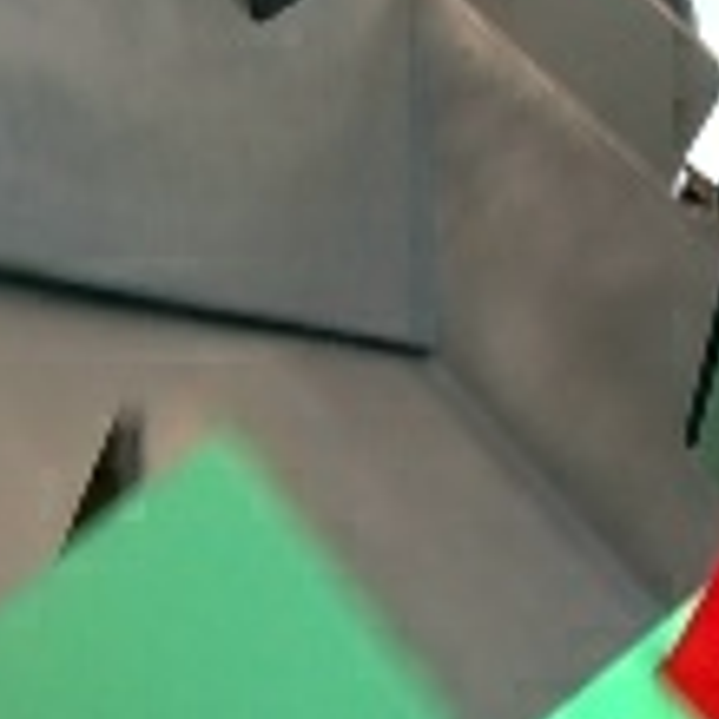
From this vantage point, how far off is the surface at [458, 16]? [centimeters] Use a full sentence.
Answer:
The surface at [458, 16] is at a depth of 68.1 cm.
